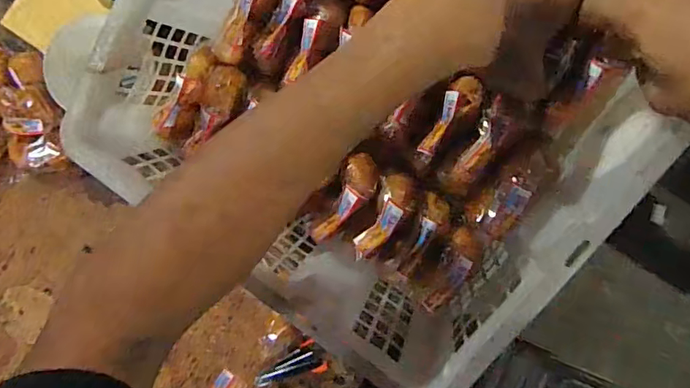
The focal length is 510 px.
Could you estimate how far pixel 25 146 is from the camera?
0.670 metres

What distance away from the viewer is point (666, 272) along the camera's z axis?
4.837ft

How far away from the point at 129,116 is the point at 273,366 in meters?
0.391

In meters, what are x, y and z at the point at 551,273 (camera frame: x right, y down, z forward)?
(0.131, 0.051, 0.324)

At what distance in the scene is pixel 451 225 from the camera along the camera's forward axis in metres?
0.431

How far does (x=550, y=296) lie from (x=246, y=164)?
0.686ft

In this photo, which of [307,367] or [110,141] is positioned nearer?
[110,141]

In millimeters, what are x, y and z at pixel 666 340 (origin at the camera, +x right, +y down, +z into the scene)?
(905, 413, 1435)

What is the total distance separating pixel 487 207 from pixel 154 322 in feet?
0.822

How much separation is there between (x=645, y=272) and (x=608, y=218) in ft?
4.491

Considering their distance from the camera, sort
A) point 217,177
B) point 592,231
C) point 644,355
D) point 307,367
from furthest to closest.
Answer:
point 644,355
point 307,367
point 592,231
point 217,177

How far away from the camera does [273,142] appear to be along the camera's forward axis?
264 mm

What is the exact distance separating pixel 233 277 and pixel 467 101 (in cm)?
22.0

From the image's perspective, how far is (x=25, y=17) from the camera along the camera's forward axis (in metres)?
0.655

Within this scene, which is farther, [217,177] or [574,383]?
[574,383]

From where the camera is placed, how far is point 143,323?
10.83 inches

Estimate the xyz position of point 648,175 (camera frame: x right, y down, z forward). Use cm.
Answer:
(18.0, -1.1, 30.3)

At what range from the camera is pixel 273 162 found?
26.6 cm

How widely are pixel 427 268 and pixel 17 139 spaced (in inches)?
22.46

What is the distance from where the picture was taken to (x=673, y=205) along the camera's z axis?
1.455 metres

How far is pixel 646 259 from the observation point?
153.0 centimetres

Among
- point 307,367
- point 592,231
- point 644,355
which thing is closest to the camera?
point 592,231

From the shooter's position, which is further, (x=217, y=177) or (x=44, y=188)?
(x=44, y=188)
